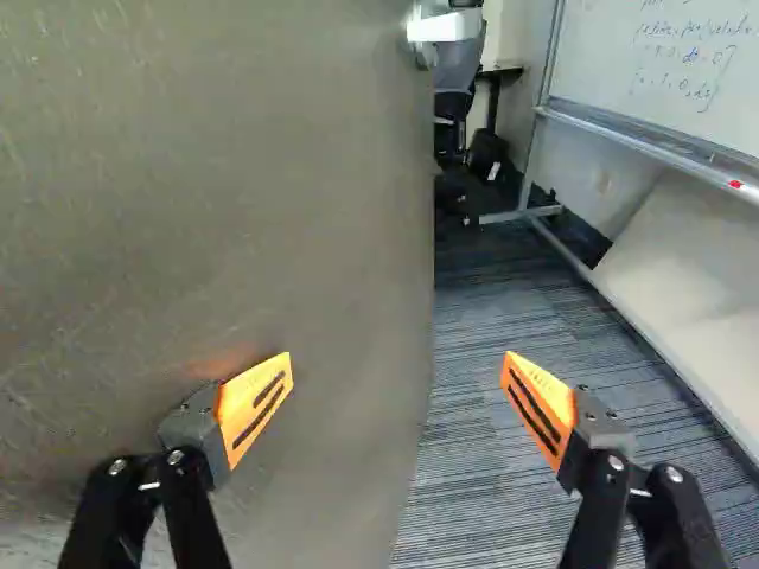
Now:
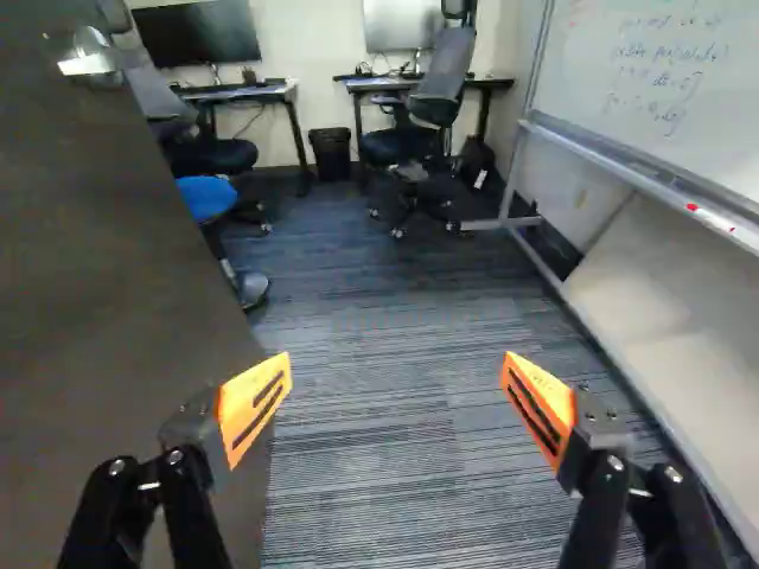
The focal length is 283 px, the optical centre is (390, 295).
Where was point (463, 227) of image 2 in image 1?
[481, 220]
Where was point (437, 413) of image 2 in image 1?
[473, 410]
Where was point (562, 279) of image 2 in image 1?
[591, 267]
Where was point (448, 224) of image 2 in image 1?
[466, 219]
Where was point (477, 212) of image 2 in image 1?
[494, 205]
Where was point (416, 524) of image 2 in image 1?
[465, 523]
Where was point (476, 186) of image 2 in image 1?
[489, 179]
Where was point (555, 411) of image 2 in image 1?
on the gripper
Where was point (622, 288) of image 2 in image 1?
[657, 273]
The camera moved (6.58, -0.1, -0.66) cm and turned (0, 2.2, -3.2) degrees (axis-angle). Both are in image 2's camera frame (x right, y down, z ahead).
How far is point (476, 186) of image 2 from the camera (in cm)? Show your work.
In image 1: (489, 179)
Lens distortion: small
With the camera's turn undone = (489, 179) rotated by (0, -2.2, 3.2) degrees = (483, 186)
Parallax in x = 483 - 476 = 7 px, too small to triangulate
Estimated depth: about 237.5 cm
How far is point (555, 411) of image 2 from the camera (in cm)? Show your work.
In image 1: it moves with the camera, so can't triangulate
Estimated depth: about 12.5 cm
